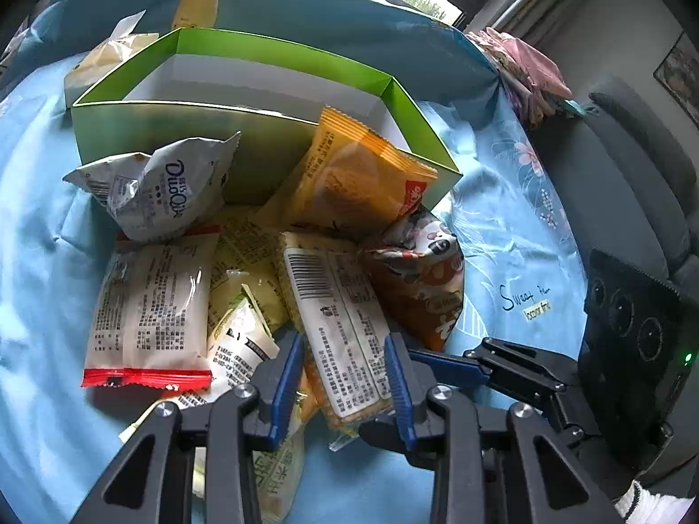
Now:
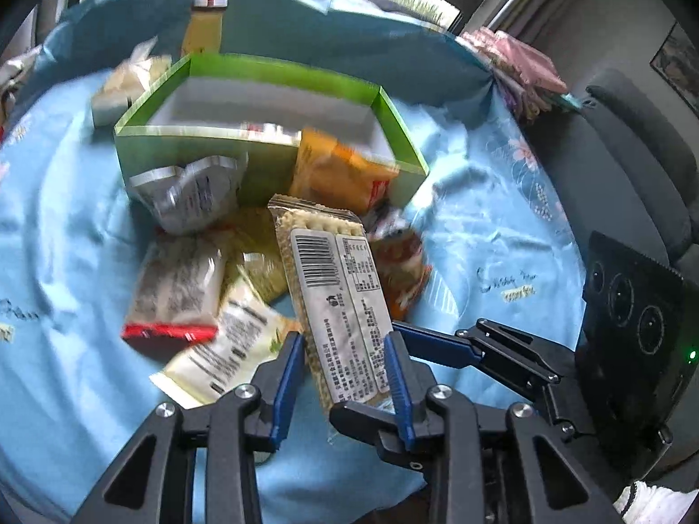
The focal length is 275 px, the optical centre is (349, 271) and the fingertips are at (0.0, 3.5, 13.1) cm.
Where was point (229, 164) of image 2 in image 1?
[213, 144]
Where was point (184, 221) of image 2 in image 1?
[149, 221]
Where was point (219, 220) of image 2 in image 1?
[198, 222]
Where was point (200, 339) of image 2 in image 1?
[186, 390]
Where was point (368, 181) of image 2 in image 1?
[401, 183]
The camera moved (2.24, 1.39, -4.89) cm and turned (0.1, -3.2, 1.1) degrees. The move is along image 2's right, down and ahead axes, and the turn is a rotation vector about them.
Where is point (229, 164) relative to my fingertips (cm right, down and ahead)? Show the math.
In image 1: (213, 144)
Lens distortion: significant, but it mostly cancels in the depth
Corrected for the turn = (213, 144) rotated by (-0.1, 3.2, -1.1) degrees = (229, 150)
Parallax in y = 150 - 164 = -14 px
Pixels from centre = 150 - 271 = -121 px
Depth = (focal length * move down - pixels from centre * move ahead) / parallax = (275 * 1.39 - (-121) * (-4.89)) / (-14) = (382.25 - 591.69) / (-14) = -209.44 / (-14) = 15.0 cm
Right of the camera ~ -7.5 cm
Down from the camera ~ -6.7 cm
From the fingertips = (right, down, depth) - fingertips = (-7.5, -6.7, 15.0) - (0.0, 3.5, 13.1) = (-7.5, -10.2, 1.9) cm
Between the fingers? no
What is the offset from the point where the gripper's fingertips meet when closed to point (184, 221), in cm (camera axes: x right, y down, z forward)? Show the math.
In image 1: (149, 221)
Lens distortion: too large to triangulate
Depth ~ 16.0 cm
Right of the camera ~ -11.2 cm
Down from the camera ~ -3.4 cm
From the fingertips = (right, down, depth) - fingertips = (-11.2, -3.4, 16.0) - (0.0, 3.5, 13.1) = (-11.2, -6.9, 2.9) cm
Between the fingers? no
